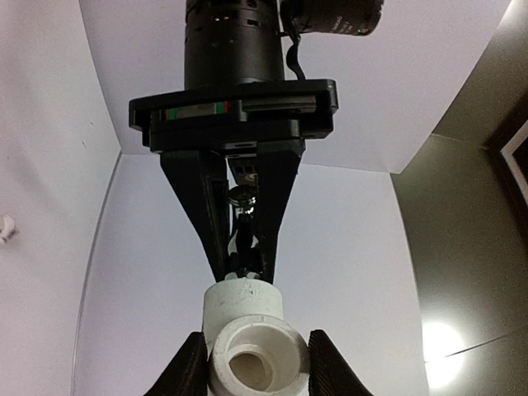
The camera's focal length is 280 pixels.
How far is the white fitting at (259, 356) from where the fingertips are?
Measured at the fingertips, my distance to the white fitting at (259, 356) is 8 millimeters.
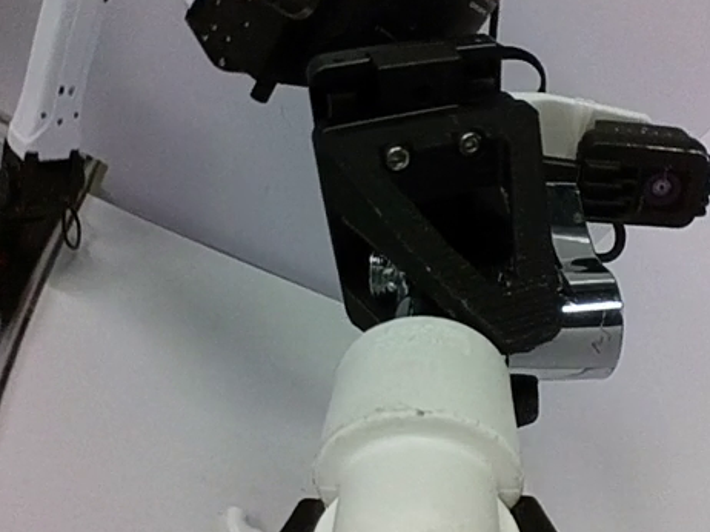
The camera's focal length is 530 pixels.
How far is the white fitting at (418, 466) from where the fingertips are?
Measured at the fingertips, my distance to the white fitting at (418, 466) is 25 millimeters.
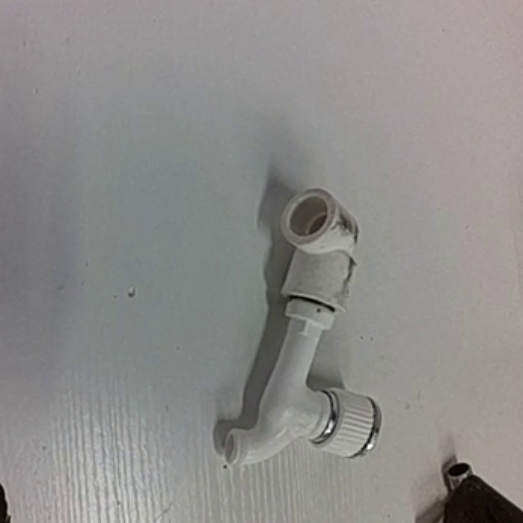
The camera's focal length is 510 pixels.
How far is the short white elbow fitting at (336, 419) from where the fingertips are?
Measured at the fingertips, my distance to the short white elbow fitting at (336, 419) is 186 millimeters.
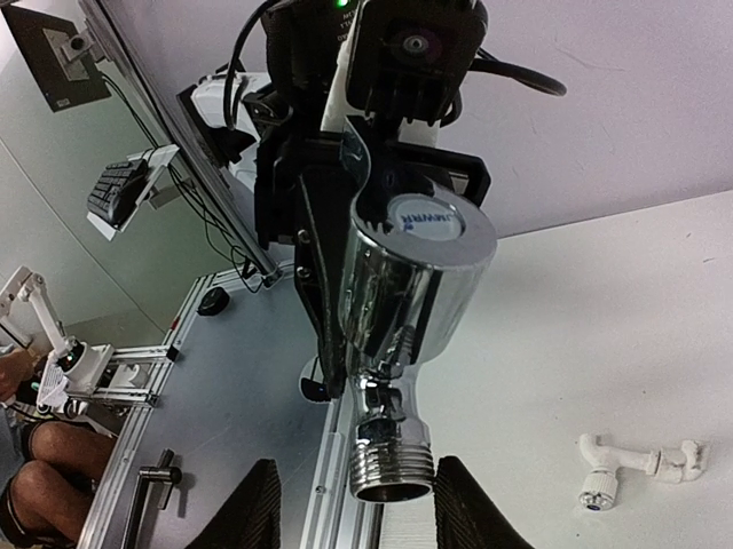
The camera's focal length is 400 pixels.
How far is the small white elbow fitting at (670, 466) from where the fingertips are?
Measured at the fingertips, my distance to the small white elbow fitting at (670, 466) is 390 millimeters.
